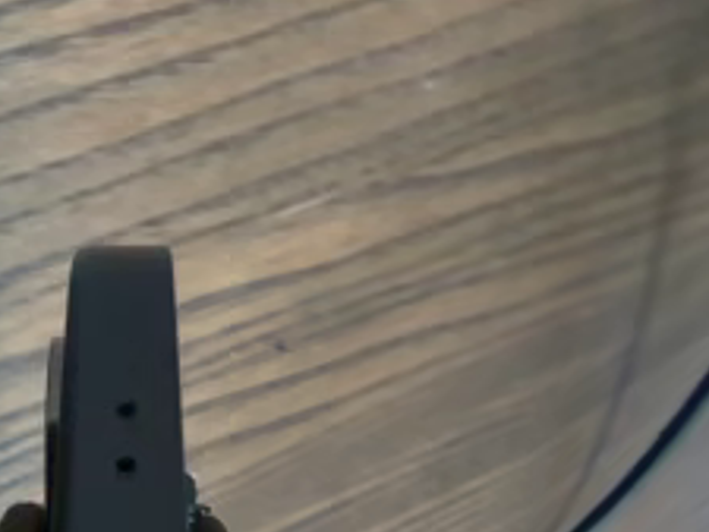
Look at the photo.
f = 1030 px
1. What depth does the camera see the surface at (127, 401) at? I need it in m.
Depth: 0.078 m.
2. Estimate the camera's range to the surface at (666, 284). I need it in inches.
About 11.0 in from the camera.
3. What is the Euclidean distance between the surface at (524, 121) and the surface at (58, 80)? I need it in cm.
Around 10.4 cm, point to point.
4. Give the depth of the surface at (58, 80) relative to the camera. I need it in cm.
I'd say 12.7 cm.
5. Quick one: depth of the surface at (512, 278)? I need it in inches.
Roughly 8.9 in.
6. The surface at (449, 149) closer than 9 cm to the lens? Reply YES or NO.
NO
